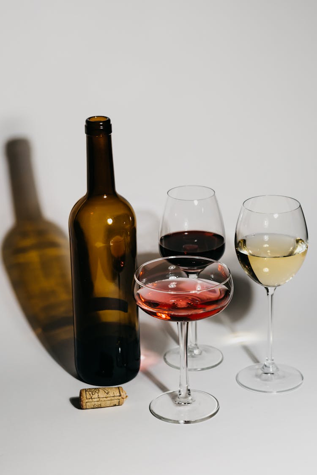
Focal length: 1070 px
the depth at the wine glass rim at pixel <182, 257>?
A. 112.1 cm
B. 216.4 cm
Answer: A. 112.1 cm
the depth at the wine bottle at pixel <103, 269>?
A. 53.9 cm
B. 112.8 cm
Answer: B. 112.8 cm
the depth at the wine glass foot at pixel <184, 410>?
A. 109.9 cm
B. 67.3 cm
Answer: A. 109.9 cm
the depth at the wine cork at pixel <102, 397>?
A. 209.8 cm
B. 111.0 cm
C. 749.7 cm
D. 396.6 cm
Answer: B. 111.0 cm
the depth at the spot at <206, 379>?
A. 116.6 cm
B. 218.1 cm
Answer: A. 116.6 cm
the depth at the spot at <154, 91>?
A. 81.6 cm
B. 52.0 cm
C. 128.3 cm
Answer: C. 128.3 cm
